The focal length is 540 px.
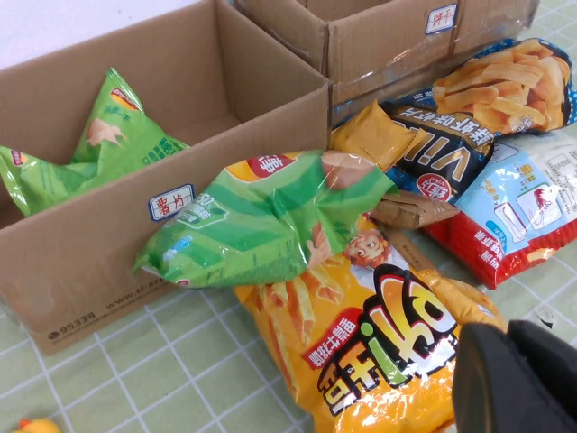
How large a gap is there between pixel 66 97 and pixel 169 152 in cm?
12.1

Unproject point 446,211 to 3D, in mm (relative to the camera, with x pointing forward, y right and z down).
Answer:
(460, 136, -11)

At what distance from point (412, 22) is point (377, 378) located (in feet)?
1.074

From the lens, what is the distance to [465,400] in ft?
0.347

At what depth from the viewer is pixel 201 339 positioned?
0.485 meters

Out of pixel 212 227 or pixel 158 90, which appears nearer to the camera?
pixel 212 227

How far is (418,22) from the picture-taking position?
0.514 m

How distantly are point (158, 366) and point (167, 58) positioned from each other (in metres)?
0.331

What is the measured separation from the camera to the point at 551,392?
90 millimetres

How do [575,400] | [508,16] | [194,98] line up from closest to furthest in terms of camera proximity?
[575,400], [508,16], [194,98]

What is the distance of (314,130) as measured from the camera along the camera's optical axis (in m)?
0.489

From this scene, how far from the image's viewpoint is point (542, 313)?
483 millimetres

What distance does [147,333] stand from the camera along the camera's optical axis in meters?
0.491

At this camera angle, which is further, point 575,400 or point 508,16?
point 508,16

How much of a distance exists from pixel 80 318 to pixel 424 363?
0.284m

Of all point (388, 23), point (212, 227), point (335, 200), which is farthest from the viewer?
point (388, 23)

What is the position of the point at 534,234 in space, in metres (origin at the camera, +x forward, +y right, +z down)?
(0.496, 0.224, 0.010)

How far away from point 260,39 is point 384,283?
0.279 m

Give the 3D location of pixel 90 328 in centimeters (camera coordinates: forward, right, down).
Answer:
(48.4, -17.2, 9.2)

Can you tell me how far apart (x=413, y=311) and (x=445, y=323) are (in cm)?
2.6

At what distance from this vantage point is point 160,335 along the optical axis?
489 millimetres

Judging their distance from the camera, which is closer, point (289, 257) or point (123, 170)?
point (289, 257)

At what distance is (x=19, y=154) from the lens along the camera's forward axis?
48.8 cm
